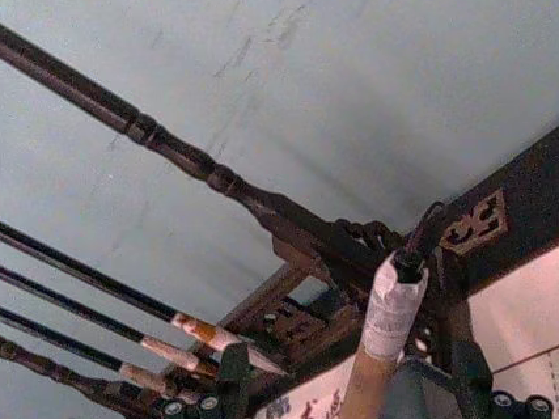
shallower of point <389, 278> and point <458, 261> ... point <389, 278>
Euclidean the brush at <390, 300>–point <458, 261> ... 19 centimetres
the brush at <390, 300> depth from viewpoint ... 14 centimetres
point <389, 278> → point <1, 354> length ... 34 centimetres
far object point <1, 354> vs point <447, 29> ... point <1, 354>
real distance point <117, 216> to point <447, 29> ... 31 centimetres
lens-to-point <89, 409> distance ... 80 centimetres
